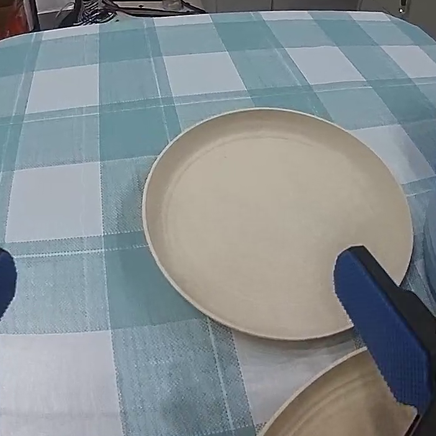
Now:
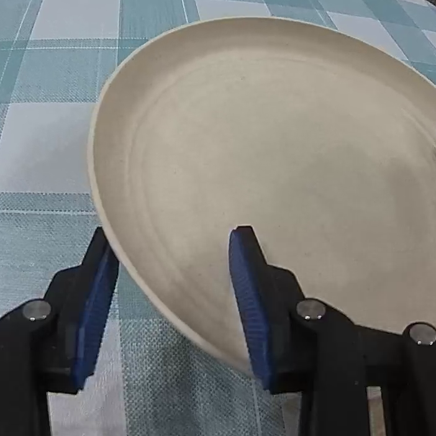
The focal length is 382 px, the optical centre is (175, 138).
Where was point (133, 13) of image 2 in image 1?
[110, 79]
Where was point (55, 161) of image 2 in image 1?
[54, 213]
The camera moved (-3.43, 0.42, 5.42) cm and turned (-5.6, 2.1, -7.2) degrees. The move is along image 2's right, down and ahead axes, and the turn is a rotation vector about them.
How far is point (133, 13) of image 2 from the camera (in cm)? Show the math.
In image 1: (110, 79)
Lens distortion: too large to triangulate
Depth: about 33.7 cm
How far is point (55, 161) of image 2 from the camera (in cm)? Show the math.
In image 1: (54, 213)
Lens distortion: too large to triangulate
Depth: about 22.4 cm
